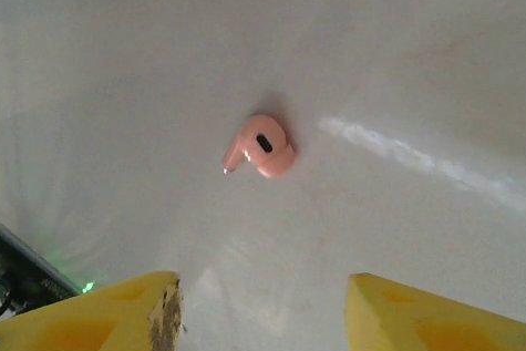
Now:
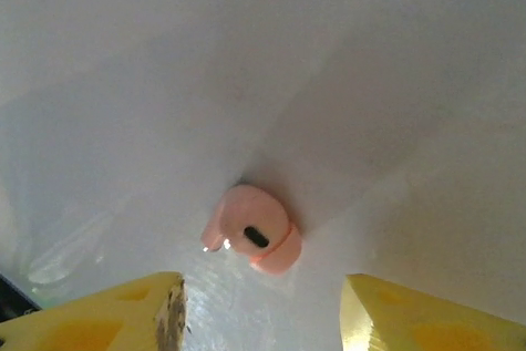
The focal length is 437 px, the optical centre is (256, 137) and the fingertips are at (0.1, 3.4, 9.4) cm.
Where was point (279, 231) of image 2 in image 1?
[279, 142]
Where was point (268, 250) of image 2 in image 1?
[272, 155]
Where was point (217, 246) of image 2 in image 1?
[234, 161]
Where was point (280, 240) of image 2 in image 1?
[280, 149]
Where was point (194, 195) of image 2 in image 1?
[214, 134]
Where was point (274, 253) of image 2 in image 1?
[276, 158]
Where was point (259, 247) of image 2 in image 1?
[266, 152]
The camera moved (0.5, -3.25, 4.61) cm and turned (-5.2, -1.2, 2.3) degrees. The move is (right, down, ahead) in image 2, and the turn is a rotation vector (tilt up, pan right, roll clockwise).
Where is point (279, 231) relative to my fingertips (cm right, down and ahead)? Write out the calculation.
Same point in image 1: (279, 142)
Lens distortion: small
With the camera's turn undone = (279, 142) rotated by (5.2, 1.2, -2.3) degrees = (288, 101)
Disparity in y = 101 − 231 = -130 px
Pixels from centre = 101 − 137 = -36 px
Depth = (focal length × move down − pixels from centre × move ahead) ÷ disparity = (437 × (-3.25) − (-36) × 4.61) ÷ (-130) = (-1420.25 − (-165.96)) ÷ (-130) = -1254.29 ÷ (-130) = 9.6 cm
Right of the camera = (x − centre x) × depth ÷ focal length = (279 − 256) × 9.6 ÷ 437 = 0.5 cm
Down from the camera = (y − centre y) × depth ÷ focal length = (231 − 137) × 9.6 ÷ 437 = 2.1 cm
From the fingertips = (right, down, depth) − fingertips = (0.5, 2.1, 9.6) − (0.1, 3.4, 9.4) = (0.4, -1.3, 0.2) cm
Between the fingers? maybe
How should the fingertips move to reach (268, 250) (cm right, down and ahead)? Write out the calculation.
Same point in image 1: (272, 155)
Lens distortion: small
With the camera's turn undone = (272, 155) rotated by (5.2, 1.2, -2.3) degrees = (281, 114)
Disparity in y = 114 − 250 = -136 px
Pixels from centre = 114 − 137 = -23 px
Depth = (focal length × move down − pixels from centre × move ahead) ÷ disparity = (437 × (-3.25) − (-23) × 4.61) ÷ (-136) = (-1420.25 − (-106.03)) ÷ (-136) = -1314.22 ÷ (-136) = 9.7 cm
Right of the camera = (x − centre x) × depth ÷ focal length = (268 − 256) × 9.7 ÷ 437 = 0.3 cm
Down from the camera = (y − centre y) × depth ÷ focal length = (250 − 137) × 9.7 ÷ 437 = 2.5 cm
From the fingertips = (right, down, depth) − fingertips = (0.3, 2.5, 9.7) − (0.1, 3.4, 9.4) = (0.2, -0.9, 0.3) cm
Between the fingers? maybe
